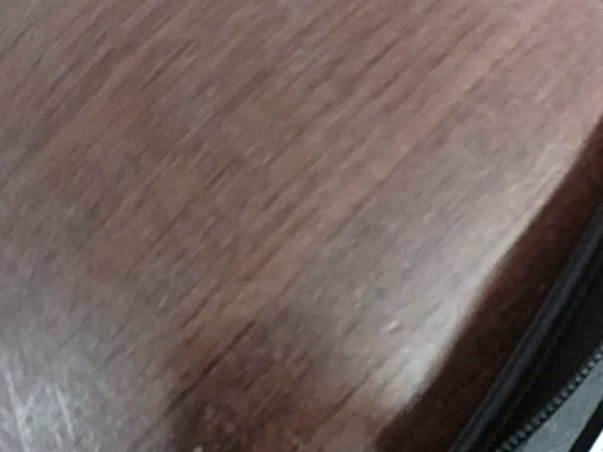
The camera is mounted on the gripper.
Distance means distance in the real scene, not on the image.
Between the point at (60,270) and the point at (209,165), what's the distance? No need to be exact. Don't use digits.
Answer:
Three centimetres.
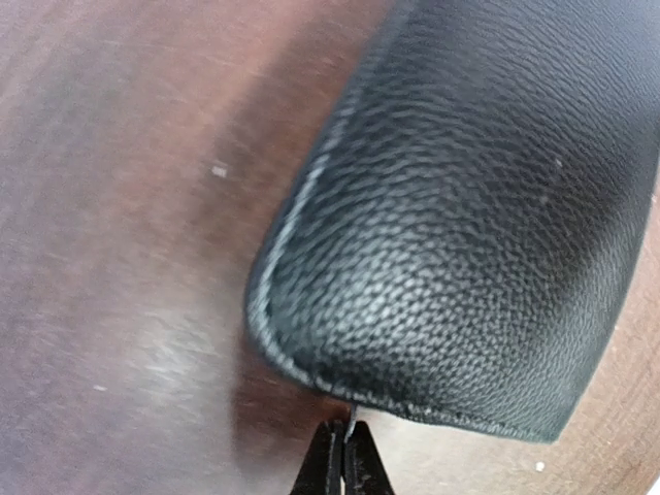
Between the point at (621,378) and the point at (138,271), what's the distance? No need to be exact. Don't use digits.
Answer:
Nineteen centimetres.
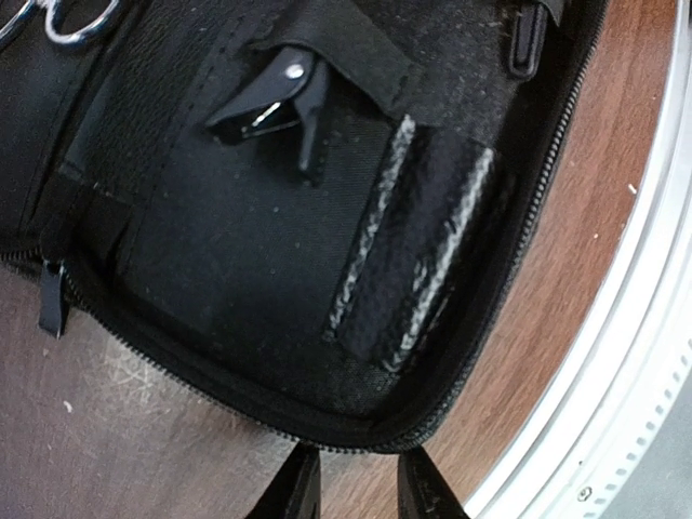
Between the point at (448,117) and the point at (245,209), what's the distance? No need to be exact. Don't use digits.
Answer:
Five centimetres.
